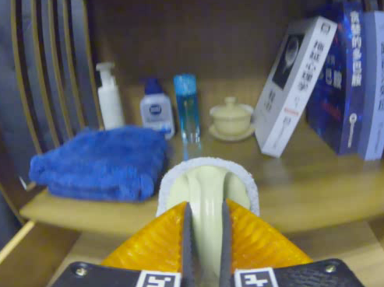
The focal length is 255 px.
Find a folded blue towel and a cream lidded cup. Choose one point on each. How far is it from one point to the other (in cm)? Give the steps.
Folded blue towel: at (102, 163), depth ≈ 28.8 cm
Cream lidded cup: at (232, 117), depth ≈ 44.7 cm
Offset across the image ≈ 18.4 cm
Depth offset = 44.7 - 28.8 = 15.9 cm
Straight-line distance = √(offset across the image² + depth offset²) = √(18.4² + 15.9²) = 24.3 cm
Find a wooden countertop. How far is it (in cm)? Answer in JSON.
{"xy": [333, 183], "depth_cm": 29.9}
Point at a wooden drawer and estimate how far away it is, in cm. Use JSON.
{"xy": [33, 256], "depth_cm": 22.8}
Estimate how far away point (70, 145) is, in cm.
33.4
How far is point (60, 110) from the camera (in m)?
0.403
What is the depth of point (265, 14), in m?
0.498
